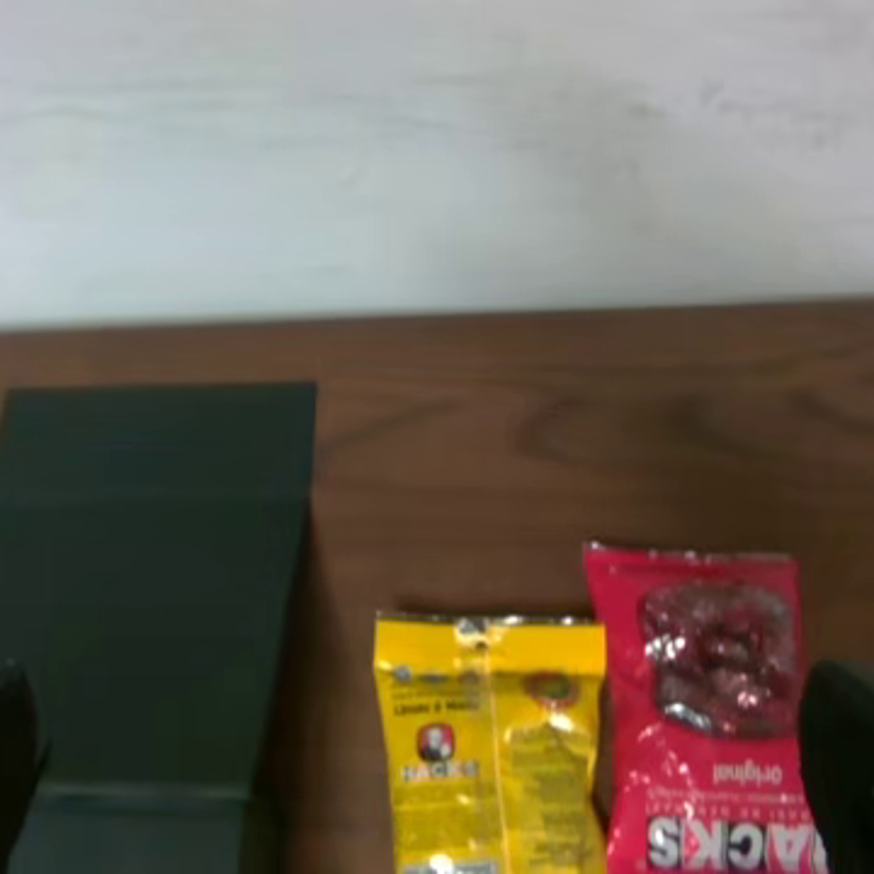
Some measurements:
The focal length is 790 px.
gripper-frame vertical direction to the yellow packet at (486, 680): down
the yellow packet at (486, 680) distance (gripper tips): 11.8 in
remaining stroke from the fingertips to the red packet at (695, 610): 9.6 in
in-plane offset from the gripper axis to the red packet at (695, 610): 5.5 in right and 6.6 in down
